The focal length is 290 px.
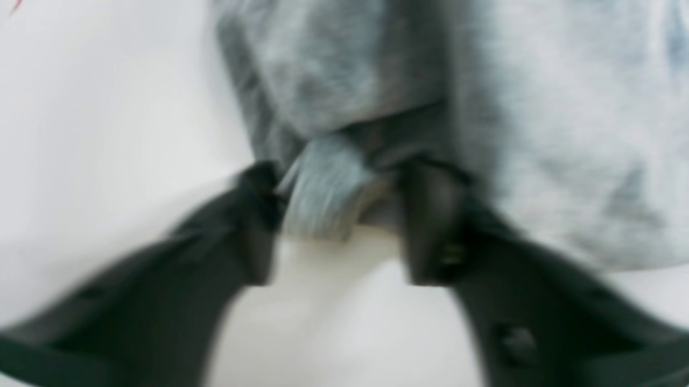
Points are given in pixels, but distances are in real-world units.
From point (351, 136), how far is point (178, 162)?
0.08 metres

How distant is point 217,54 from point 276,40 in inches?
1.21

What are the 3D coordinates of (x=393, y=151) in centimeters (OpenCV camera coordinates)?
(1.5, -1.6, 10.4)

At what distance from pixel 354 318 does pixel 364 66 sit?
10.1 cm

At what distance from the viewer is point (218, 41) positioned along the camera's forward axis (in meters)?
0.11

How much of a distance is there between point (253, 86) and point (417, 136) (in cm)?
6.2

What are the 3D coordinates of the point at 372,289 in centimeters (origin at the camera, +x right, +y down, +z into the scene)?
(0.9, 3.9, 12.3)

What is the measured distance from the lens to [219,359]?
0.14 metres

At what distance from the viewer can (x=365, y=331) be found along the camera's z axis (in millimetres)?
127

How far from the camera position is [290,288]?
128mm

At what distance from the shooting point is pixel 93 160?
0.13 metres

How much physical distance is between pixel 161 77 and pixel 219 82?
0.084 feet

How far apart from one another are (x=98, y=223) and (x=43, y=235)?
1.23 inches

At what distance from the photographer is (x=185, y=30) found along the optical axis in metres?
0.12

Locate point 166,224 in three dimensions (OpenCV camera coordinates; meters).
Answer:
(-0.082, 0.013, 0.129)

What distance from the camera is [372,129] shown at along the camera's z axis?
0.10 m

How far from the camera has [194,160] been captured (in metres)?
0.12

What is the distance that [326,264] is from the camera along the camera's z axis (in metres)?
0.12
